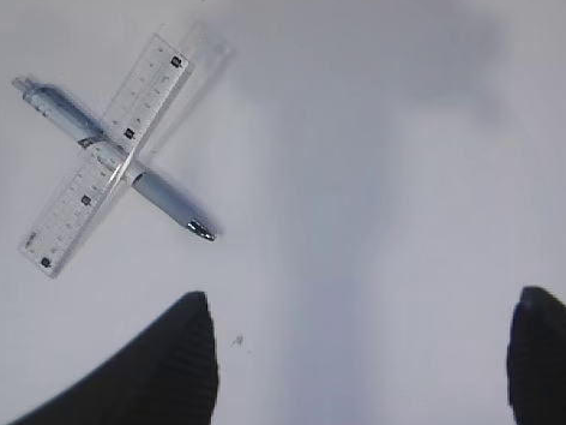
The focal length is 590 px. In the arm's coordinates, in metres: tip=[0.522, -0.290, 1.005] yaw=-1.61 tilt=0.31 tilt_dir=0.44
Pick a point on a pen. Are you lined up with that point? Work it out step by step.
Pen: pixel (44, 97)
Spot straight below the gripper: (405, 173)
Error right in the image ≈ -0.209 m
Error up in the image ≈ 0.042 m
Image right, in the arm's axes = (cos(yaw), sin(yaw)) = (cos(-1.61), sin(-1.61)) = (-0.039, -0.999)
Image up, in the arm's axes = (-sin(yaw), cos(yaw)) = (0.999, -0.039)
Move = error right × image right + error up × image up = -0.209 × (-0.039, -0.999) + 0.042 × (0.999, -0.039) = (0.050, 0.207) m
New position = tip + move = (0.522, -0.290) + (0.050, 0.207) = (0.572, -0.083) m
Distance to move = √(0.050² + 0.207²) = 0.213 m
Lined up (within 0.02 m)? 0.213 ≥ 0.02, so no
